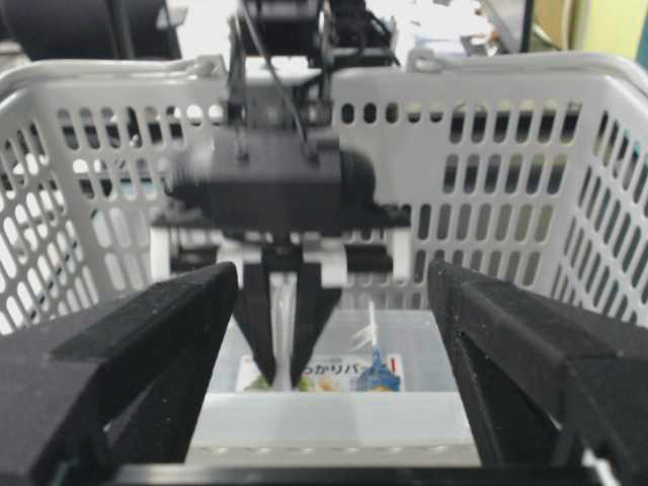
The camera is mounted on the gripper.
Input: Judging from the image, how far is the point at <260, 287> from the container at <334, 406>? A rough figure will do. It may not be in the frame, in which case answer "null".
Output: 11 centimeters.
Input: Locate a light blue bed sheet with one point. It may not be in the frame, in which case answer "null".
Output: null
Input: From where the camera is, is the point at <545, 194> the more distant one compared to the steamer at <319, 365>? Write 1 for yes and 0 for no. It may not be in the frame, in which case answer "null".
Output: null
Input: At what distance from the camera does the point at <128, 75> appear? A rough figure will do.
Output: 41 centimeters.
